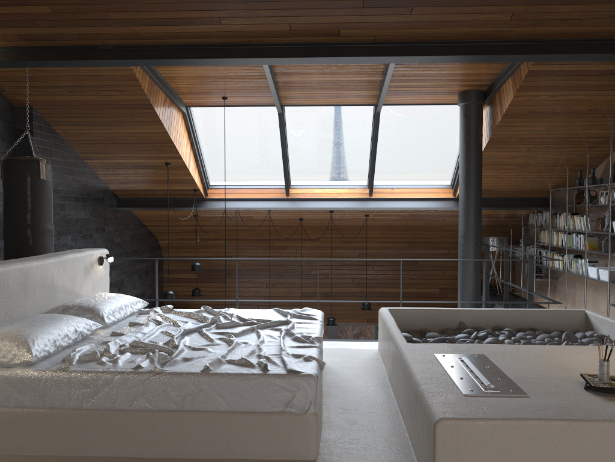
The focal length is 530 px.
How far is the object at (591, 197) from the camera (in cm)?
710.9
